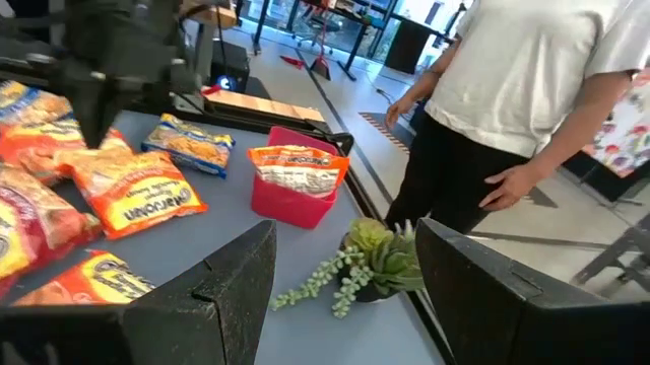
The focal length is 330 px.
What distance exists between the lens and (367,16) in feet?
13.541

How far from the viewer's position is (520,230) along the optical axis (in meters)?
2.578

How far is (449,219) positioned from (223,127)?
801 millimetres

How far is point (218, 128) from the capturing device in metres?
0.669

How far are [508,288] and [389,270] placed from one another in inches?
13.06

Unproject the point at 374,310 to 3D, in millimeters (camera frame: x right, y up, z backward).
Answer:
(72, -171, -439)

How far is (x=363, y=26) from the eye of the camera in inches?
167.46

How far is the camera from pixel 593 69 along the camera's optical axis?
2.637 feet

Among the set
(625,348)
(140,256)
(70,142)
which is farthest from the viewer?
(70,142)

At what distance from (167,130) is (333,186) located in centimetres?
28.4

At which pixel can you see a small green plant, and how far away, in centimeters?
(376,258), 39.3 centimeters

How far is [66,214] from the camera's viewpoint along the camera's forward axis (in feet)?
1.120

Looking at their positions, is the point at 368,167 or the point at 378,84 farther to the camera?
the point at 378,84

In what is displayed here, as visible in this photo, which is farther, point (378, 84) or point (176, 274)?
point (378, 84)

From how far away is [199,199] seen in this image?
0.463 m

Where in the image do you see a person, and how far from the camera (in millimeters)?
(508, 91), 903 millimeters

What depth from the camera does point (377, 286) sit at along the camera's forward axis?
0.394 meters

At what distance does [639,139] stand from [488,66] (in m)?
3.614

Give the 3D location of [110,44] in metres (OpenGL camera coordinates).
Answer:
(-0.181, 0.118, -0.287)
